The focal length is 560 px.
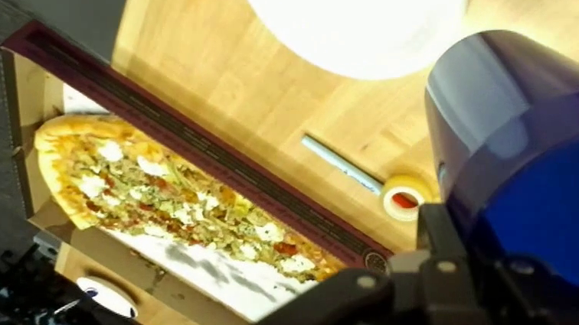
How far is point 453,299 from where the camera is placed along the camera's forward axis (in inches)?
4.25

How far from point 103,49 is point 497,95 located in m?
0.473

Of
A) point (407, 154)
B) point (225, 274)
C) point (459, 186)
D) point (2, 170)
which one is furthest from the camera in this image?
point (2, 170)

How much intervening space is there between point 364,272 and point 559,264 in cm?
10.4

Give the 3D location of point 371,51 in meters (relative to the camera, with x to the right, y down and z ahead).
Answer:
(0.056, -0.075, 0.377)

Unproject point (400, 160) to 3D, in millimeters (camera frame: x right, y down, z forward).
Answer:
(94, -2, 469)

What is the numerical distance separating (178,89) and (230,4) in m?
0.140

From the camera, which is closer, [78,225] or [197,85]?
[197,85]

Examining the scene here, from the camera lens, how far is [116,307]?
1.189 metres

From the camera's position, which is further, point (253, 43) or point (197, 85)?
point (197, 85)

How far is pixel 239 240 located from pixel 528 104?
1.855 feet

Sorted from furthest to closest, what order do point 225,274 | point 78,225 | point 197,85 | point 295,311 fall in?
point 78,225
point 225,274
point 197,85
point 295,311

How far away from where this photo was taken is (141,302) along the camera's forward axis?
3.748 ft

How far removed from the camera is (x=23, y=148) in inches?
29.24

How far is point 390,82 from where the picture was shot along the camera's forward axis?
40.9 centimetres

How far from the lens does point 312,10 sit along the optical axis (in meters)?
0.380

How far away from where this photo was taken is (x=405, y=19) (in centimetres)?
35.0

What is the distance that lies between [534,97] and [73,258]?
3.642ft

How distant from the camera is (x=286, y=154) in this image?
541 millimetres

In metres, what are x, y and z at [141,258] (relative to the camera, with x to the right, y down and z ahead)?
(-0.239, 0.158, 0.945)

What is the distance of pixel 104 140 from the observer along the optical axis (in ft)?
2.145

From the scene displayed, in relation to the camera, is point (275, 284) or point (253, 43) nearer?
point (253, 43)

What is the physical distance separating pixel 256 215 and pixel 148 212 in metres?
0.196
